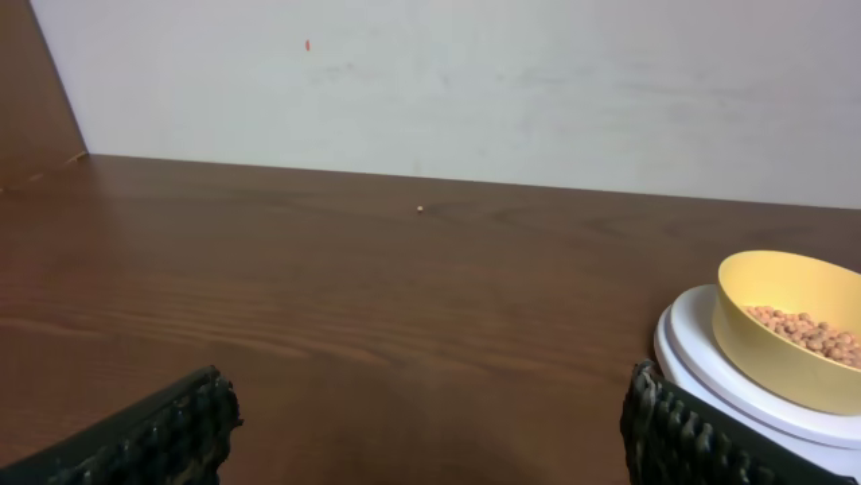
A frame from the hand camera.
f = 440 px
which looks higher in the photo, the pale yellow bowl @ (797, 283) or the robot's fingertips the pale yellow bowl @ (797, 283)
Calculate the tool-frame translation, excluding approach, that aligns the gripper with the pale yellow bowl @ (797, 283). right by 10.3 in, then down by 3.6 in
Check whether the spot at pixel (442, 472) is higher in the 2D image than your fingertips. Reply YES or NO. NO
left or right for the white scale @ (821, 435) right
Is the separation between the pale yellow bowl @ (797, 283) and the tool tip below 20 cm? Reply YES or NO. NO
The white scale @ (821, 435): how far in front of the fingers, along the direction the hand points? 4.0 in
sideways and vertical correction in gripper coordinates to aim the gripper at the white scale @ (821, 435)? right by 8.6 in, then down by 5.2 in
